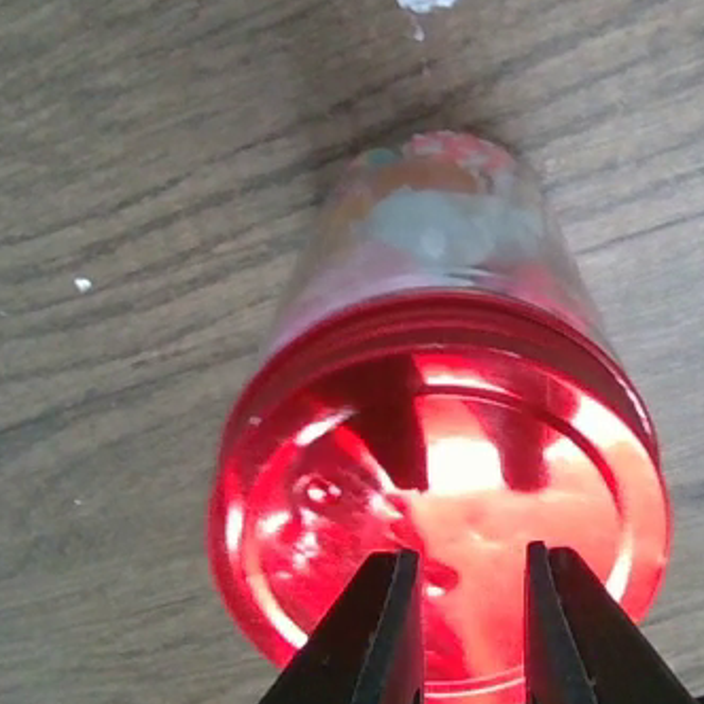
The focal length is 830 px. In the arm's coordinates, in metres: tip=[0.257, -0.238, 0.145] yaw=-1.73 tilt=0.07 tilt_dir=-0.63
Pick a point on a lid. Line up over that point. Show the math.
Lid: at (454, 429)
Where the gripper would land: (472, 523)
Error right in the picture ≈ -0.001 m
Error up in the picture ≈ 0.014 m
Picture right, in the arm's axes = (cos(yaw), sin(yaw)) = (cos(-1.73), sin(-1.73)) = (-0.159, -0.987)
Picture up, in the arm's axes = (-sin(yaw), cos(yaw)) = (0.987, -0.159)
Move = error right × picture right + error up × picture up = -0.001 × (-0.159, -0.987) + 0.014 × (0.987, -0.159) = (0.014, -0.001) m
Target = tip + move = (0.257, -0.238) + (0.014, -0.001) = (0.271, -0.239) m
Distance to move = √(0.014² + (-0.001)²) = 0.014 m
Lined up to begin with (within 0.02 m)? 0.014 < 0.02, so yes
